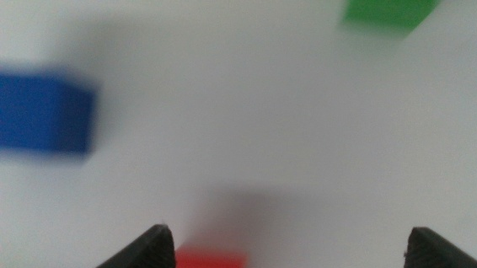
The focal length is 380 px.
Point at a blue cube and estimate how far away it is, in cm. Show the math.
Location: (47, 104)
Opposite edges: (45, 151), (48, 74)
Span in the image = √((48 - 45)² + (151 - 74)²) = 77 px
Actual span ≈ 4.6 cm
Distance = focal length × actual span / span in the image = 380 × 4.6 / 77 = 22.7 cm
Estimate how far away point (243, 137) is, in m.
0.280
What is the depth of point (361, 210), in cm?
27.8
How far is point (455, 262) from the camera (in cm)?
9.3
